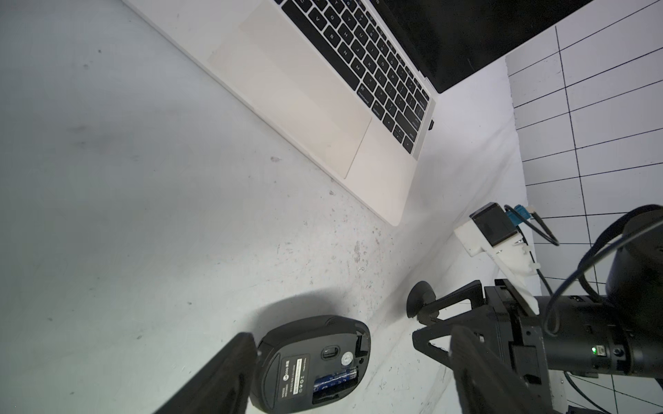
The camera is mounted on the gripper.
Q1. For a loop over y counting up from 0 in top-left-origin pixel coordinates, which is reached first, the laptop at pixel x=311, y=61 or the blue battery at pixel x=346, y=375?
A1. The laptop.

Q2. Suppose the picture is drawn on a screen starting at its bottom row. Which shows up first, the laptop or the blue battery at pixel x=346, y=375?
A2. The blue battery.

